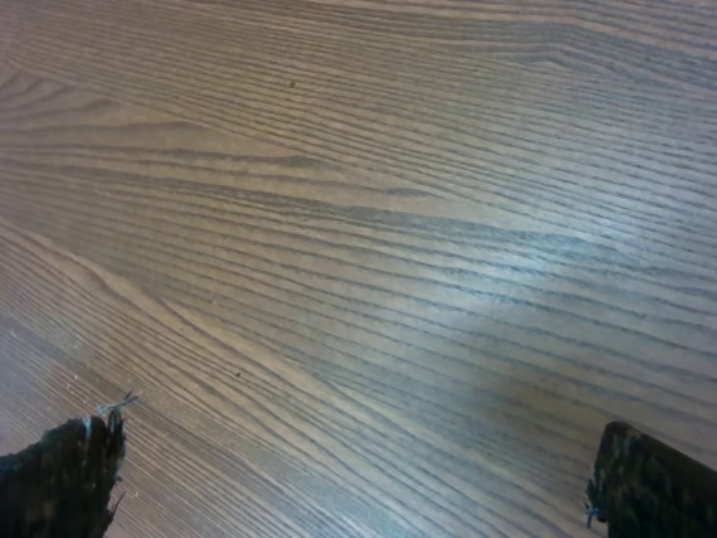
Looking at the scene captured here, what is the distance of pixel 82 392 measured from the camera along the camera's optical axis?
0.359 m

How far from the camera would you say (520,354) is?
24.3 centimetres

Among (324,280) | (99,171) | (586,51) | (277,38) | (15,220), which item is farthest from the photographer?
(15,220)

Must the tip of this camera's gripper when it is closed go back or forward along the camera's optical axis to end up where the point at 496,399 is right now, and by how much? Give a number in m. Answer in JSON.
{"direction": "forward", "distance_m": 0.151}

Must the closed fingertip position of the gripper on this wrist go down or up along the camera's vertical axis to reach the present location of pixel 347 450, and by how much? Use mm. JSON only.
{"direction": "down", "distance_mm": 69}

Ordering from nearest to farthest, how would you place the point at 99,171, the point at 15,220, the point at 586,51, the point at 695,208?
the point at 695,208 < the point at 586,51 < the point at 99,171 < the point at 15,220

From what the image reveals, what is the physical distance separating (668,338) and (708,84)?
118 millimetres

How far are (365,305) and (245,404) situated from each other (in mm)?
102

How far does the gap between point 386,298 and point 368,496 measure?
0.365 ft

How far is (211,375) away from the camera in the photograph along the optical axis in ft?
1.032

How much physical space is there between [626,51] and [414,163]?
0.116 metres

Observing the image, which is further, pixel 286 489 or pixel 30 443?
pixel 30 443

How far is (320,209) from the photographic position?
0.953 ft

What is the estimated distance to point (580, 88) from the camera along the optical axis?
238 mm

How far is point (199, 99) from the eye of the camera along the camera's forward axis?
331 mm

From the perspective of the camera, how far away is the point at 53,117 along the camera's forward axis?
38.8 centimetres

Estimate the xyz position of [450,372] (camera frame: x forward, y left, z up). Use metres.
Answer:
(0.256, -0.049, -0.055)

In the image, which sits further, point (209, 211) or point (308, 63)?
point (209, 211)

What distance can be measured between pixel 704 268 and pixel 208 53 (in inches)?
12.55

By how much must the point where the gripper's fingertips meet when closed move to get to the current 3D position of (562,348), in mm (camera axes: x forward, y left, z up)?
(140, -99, -5)

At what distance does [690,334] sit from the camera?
0.215m

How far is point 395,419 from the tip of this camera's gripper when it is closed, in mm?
179

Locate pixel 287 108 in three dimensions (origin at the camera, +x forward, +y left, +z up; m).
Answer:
(0.303, 0.044, 0.101)

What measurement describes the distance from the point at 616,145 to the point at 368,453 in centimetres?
20.5

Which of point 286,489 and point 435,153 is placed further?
point 286,489

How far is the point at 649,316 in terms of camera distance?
222 millimetres

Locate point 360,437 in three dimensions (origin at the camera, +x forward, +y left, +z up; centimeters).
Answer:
(27.3, -0.1, -9.5)
